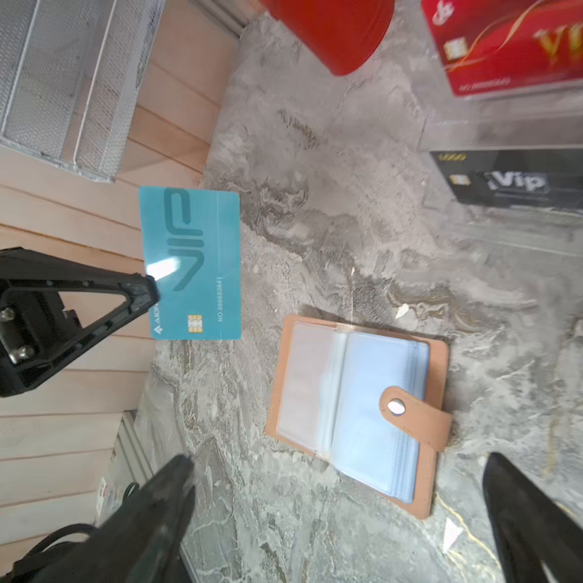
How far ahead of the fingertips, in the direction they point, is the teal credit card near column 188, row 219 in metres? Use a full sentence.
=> Ignoring sideways offset, the teal credit card is ahead of the fingertips along the approach axis by 0.12 meters.
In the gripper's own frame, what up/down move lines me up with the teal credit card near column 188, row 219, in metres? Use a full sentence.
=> The gripper's vertical error to the teal credit card near column 188, row 219, expressed in its own frame, is 0.04 meters up.
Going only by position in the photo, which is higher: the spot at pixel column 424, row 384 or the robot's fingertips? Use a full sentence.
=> In the photo, the spot at pixel column 424, row 384 appears higher than the robot's fingertips.
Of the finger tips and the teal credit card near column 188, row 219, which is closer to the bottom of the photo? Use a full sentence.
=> The finger tips are closer to the bottom edge than the teal credit card near column 188, row 219.
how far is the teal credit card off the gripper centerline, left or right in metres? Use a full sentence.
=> The side offset from the fingertips to the teal credit card works out to 0.09 meters left.
